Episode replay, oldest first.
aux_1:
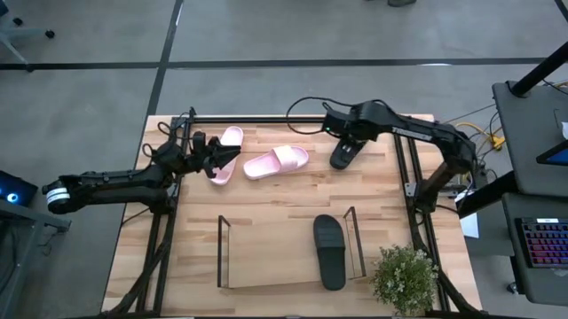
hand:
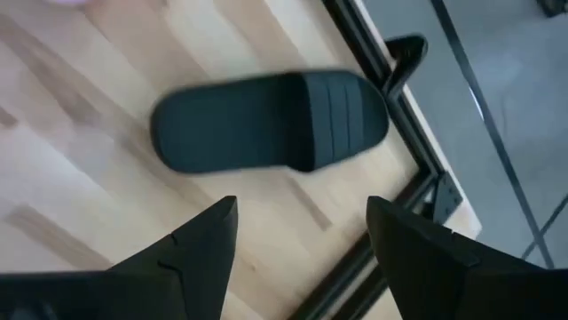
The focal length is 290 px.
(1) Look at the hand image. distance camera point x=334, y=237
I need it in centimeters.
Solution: 35 cm
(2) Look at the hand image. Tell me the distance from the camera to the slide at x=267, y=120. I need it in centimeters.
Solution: 27 cm
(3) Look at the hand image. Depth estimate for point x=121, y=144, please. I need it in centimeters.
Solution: 24 cm
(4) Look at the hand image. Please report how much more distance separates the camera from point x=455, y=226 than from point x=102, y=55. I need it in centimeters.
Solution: 19 cm
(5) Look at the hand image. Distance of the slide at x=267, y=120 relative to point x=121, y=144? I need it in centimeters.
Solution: 13 cm
